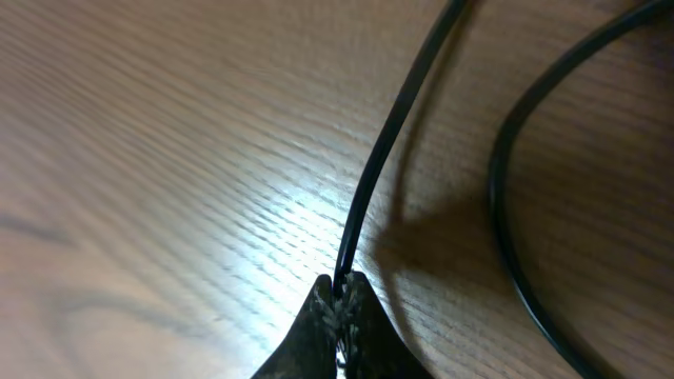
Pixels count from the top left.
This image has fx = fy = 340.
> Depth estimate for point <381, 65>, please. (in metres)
0.103 metres.
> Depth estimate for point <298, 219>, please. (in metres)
0.118 metres.
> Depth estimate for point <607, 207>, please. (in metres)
0.090 metres.
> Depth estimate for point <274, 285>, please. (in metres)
0.124 metres.
